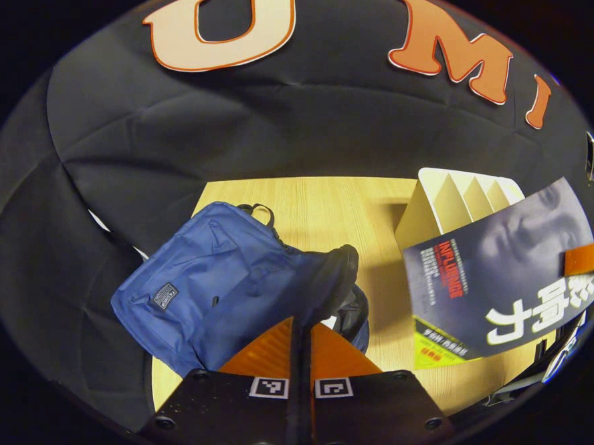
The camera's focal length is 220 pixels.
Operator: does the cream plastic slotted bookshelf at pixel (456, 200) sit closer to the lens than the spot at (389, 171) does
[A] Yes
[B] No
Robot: [A] Yes
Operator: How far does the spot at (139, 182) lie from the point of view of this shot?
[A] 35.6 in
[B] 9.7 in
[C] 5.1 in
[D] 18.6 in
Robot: [D] 18.6 in
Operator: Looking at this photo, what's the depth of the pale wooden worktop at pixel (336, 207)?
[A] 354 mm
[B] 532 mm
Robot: [B] 532 mm
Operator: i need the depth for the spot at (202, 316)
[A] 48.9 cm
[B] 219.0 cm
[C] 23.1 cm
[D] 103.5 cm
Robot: [C] 23.1 cm
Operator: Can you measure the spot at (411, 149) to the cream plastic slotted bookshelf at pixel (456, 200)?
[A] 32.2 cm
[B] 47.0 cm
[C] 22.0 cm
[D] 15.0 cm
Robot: [C] 22.0 cm
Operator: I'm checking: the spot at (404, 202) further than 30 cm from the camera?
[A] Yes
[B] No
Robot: [A] Yes
